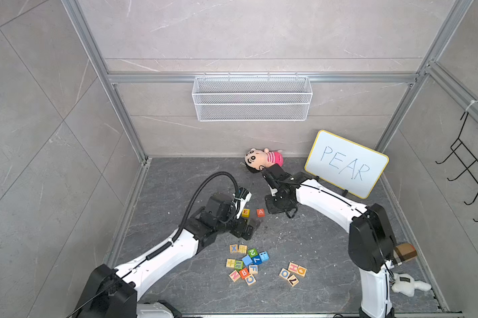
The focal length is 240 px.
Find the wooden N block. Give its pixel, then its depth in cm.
(235, 275), 84.9 cm
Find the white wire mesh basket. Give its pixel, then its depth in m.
(213, 103), 0.955 m
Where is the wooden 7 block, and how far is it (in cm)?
(293, 280), 83.7 cm
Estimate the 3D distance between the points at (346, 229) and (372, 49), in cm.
69.5
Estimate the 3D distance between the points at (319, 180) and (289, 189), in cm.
50.6
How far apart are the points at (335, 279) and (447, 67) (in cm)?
83.3
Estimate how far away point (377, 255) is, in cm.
52.9
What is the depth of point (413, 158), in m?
1.013
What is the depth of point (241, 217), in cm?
73.6
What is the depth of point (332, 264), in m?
0.892
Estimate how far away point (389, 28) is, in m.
0.823
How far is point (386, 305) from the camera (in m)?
0.621
